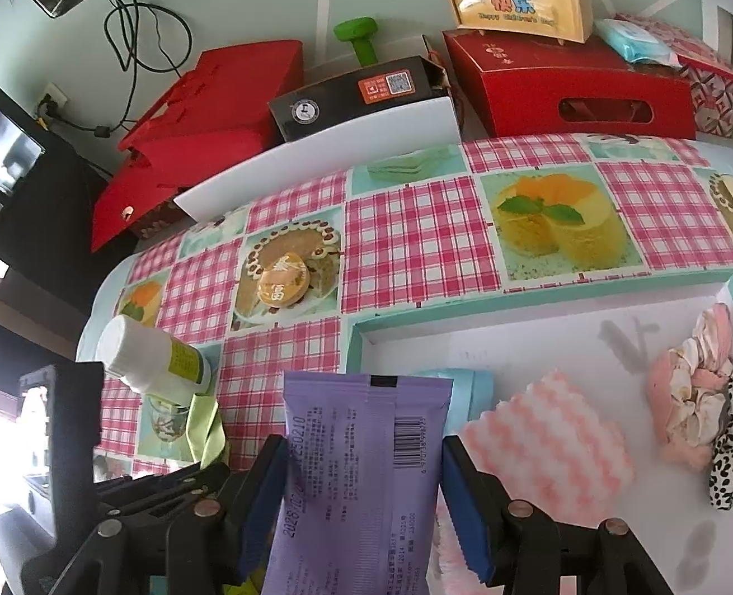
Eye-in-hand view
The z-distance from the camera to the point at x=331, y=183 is 36 centimeters.
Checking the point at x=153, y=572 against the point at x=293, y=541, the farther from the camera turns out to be the point at x=293, y=541.
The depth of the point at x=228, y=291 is 34 centimeters.
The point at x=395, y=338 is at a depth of 23 centimeters.
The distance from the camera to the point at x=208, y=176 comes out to 44 centimeters.
